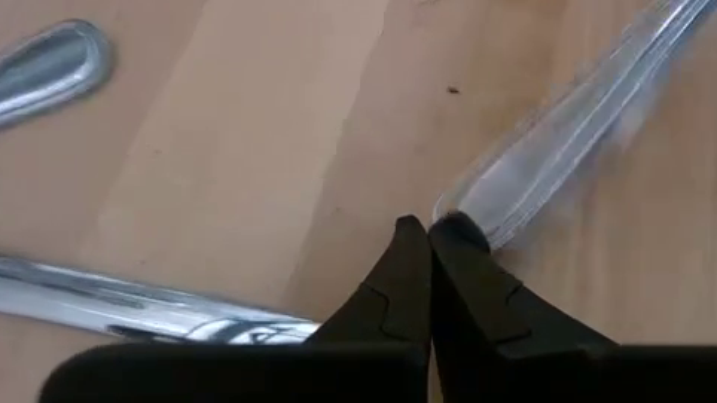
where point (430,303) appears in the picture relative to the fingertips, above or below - Below
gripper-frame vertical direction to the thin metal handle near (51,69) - Up
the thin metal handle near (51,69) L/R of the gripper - Left
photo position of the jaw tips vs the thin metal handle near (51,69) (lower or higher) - Lower
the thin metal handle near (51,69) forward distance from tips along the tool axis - 5.6 centimetres
